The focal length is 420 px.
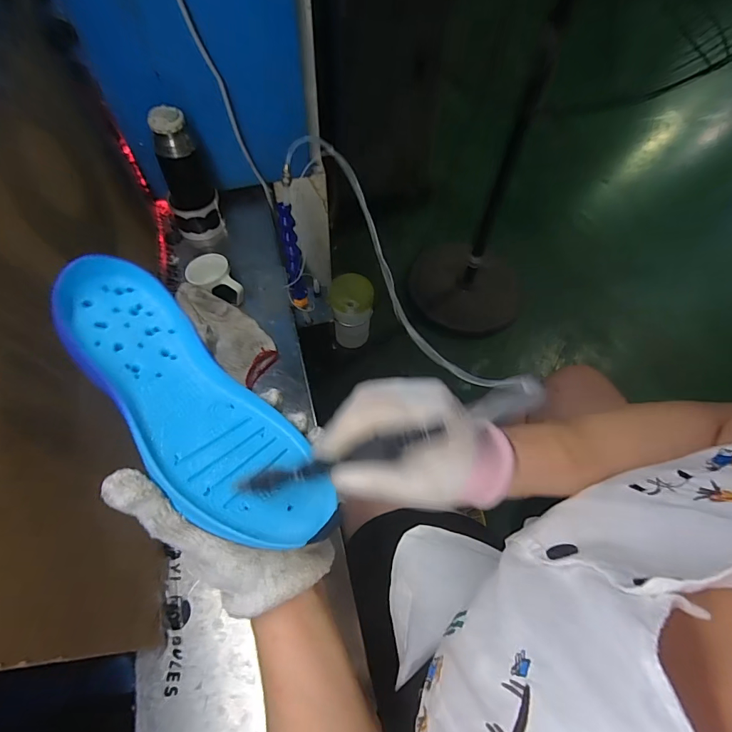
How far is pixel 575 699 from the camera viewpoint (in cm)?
15.6

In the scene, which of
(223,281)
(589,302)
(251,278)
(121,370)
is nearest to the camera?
(121,370)

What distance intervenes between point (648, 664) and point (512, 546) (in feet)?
0.474

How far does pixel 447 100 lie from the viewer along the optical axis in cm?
140.2

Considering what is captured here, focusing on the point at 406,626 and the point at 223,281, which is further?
the point at 223,281

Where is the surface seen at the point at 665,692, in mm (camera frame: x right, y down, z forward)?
(93, 102, 132)

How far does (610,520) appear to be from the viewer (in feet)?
0.843

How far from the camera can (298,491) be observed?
0.297 meters

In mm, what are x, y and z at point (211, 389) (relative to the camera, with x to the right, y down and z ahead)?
(-116, 18, 310)

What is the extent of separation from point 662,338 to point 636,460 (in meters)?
1.846

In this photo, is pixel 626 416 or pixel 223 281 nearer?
pixel 626 416

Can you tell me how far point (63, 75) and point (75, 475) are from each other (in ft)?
1.598

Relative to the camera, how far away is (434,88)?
134.8 centimetres

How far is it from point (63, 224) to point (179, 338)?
0.253 metres

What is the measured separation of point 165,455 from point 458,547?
0.254m

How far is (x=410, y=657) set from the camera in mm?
345

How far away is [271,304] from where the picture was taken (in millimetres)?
658

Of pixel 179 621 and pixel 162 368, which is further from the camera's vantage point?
pixel 179 621

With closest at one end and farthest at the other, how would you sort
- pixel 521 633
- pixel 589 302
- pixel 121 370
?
pixel 521 633
pixel 121 370
pixel 589 302

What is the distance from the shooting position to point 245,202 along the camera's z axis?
30.30 inches

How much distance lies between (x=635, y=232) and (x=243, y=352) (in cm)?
214.6

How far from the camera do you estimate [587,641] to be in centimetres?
17.1

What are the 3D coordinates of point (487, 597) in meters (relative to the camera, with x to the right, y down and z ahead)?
(0.072, 0.138, 0.250)
